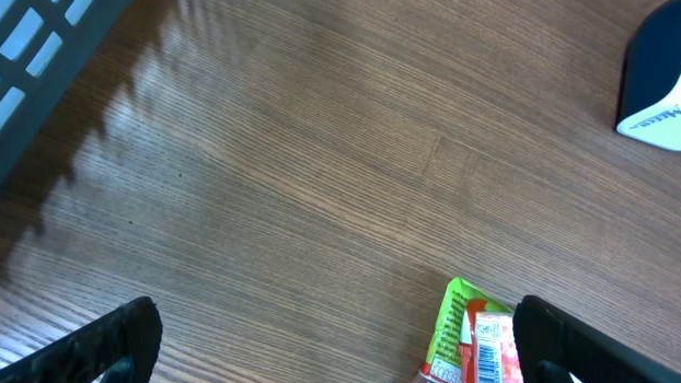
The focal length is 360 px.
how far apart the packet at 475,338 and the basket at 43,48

about 13.0 inches

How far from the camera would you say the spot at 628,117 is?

about 12.1 inches

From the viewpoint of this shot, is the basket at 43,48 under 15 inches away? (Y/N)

Y

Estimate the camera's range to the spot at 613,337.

about 11.9 inches

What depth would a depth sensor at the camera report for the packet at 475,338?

about 10.3 inches

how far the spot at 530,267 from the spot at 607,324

about 3.4 inches

